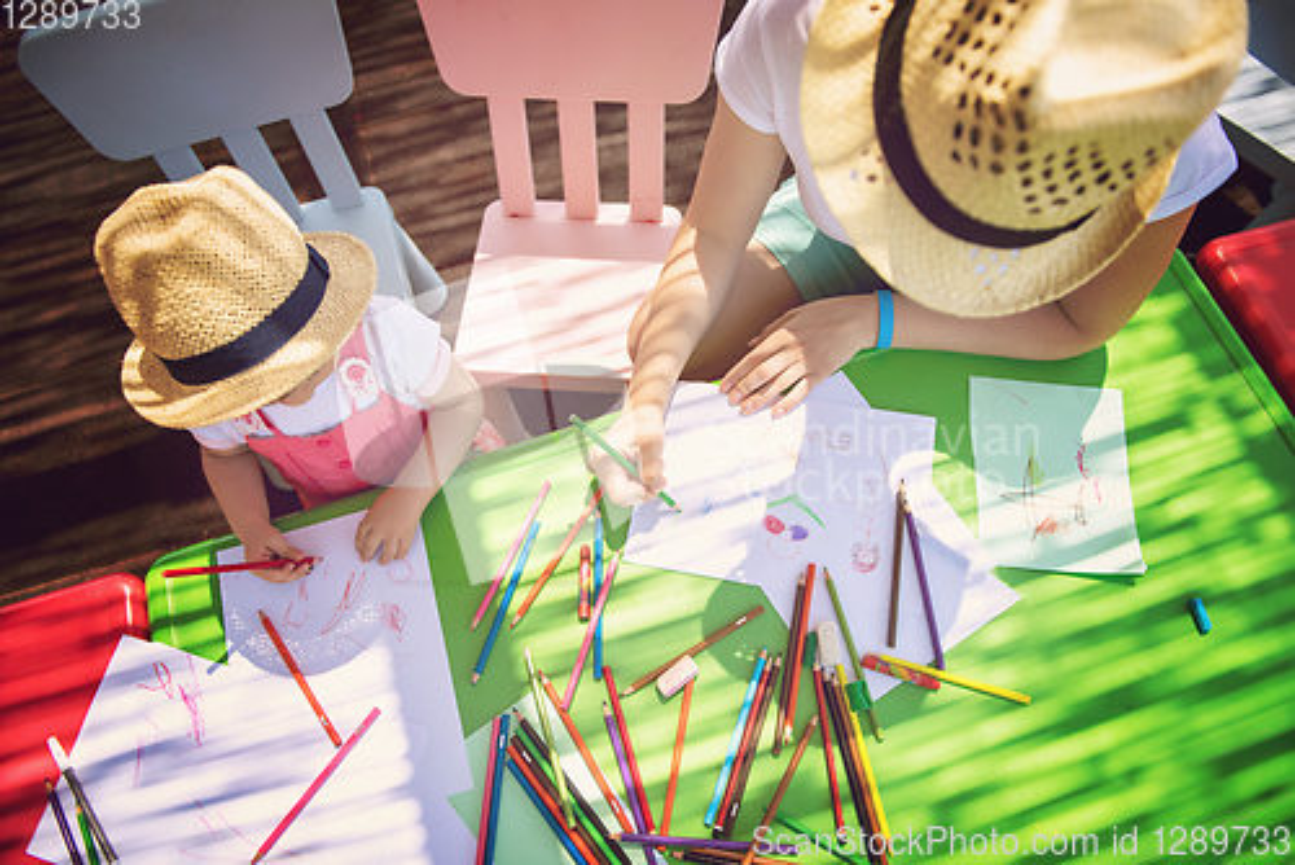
1. Estimate the distance from the camera to the blue pencil at (736, 739). Answer in a sentence.
That's 30.3 inches.
2. Depth of the red pencil at (236, 568) from the viewer? Tell me briefly.
Around 32.2 inches.
3. Depth estimate for the purple pencil at (923, 578), please. Answer in a sentence.
It's roughly 32.1 inches from the lens.
4. Q: distance between the yellow pencil at (959, 679) and the blue pencil at (736, 739)? Tell me briefly.
~8.6 inches
5. Tell me how far it is between the red pencil at (236, 568) and the purple pencil at (923, 578). Answer in a sentence.
My estimate is 26.8 inches.
6. Please estimate how far pixel (1042, 60) lies from the colored pencil at (747, 752). Tell me briefly.
23.7 inches
